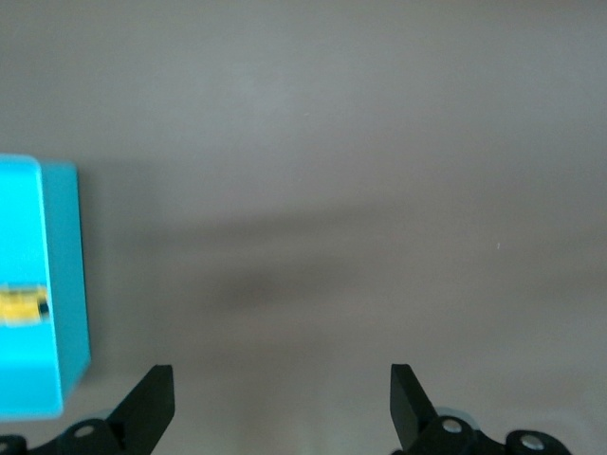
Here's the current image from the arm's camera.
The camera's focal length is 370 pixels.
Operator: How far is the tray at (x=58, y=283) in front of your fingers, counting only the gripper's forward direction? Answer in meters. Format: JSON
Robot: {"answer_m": 0.280}
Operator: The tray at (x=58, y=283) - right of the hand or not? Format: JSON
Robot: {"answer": false}
